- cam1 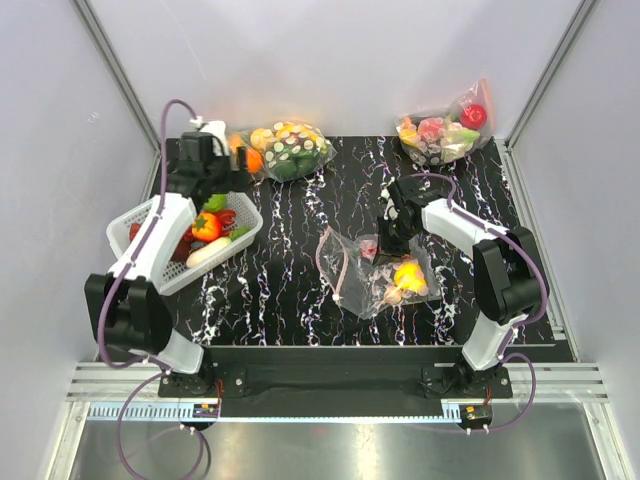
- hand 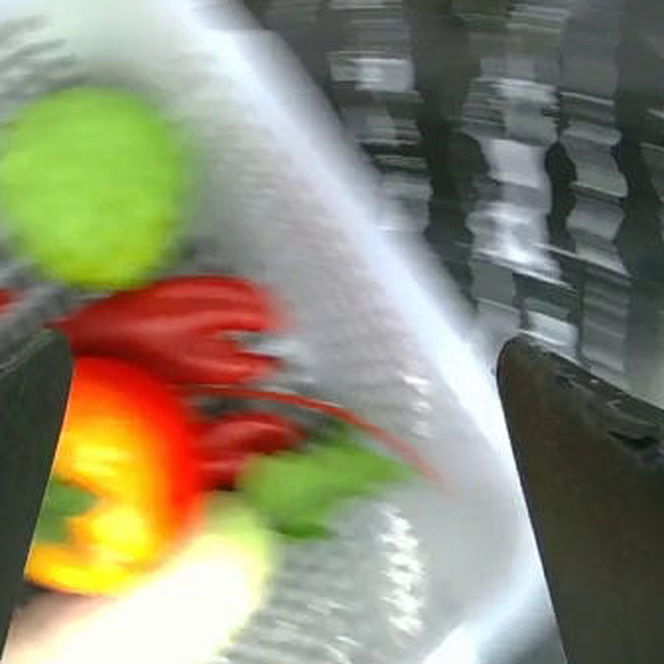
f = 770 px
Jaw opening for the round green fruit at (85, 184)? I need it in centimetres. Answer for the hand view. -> roughly 7.6 cm
